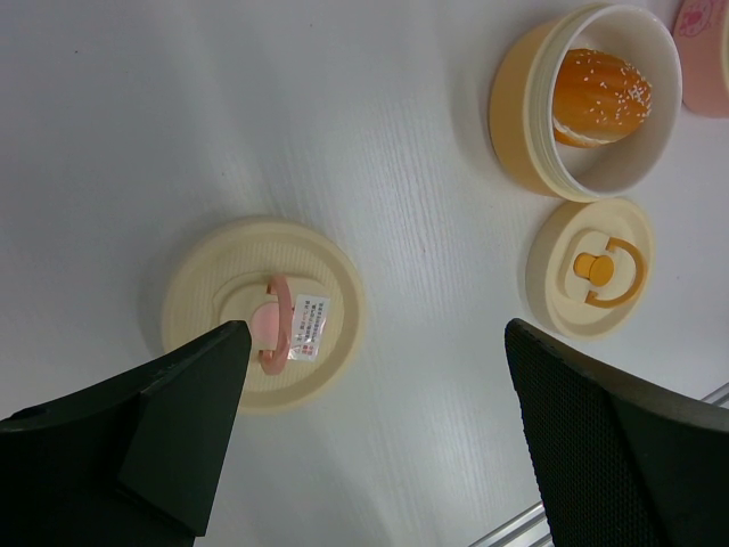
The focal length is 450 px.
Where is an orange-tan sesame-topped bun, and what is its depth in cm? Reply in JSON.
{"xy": [600, 105], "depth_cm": 25.5}
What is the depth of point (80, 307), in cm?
22.3
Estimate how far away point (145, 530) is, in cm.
8.6
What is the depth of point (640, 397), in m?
0.082
